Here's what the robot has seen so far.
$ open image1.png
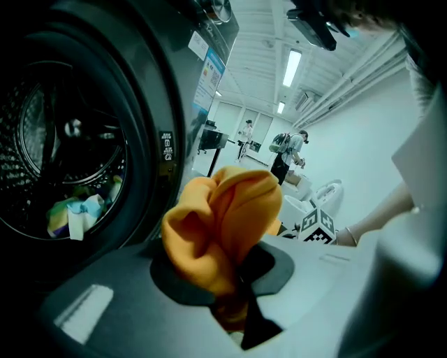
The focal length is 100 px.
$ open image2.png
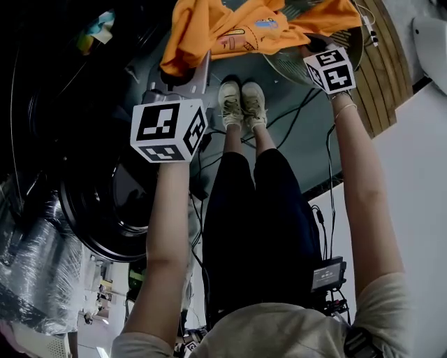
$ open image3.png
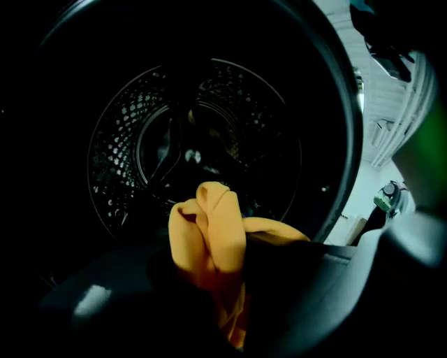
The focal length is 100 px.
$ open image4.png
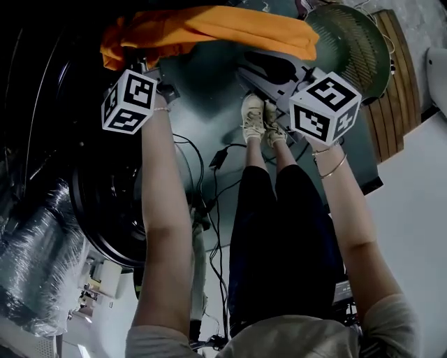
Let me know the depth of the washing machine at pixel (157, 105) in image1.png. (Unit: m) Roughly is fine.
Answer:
approx. 0.1 meters
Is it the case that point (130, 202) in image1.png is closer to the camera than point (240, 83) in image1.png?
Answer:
yes
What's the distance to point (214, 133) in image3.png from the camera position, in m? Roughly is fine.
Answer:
approx. 0.5 meters
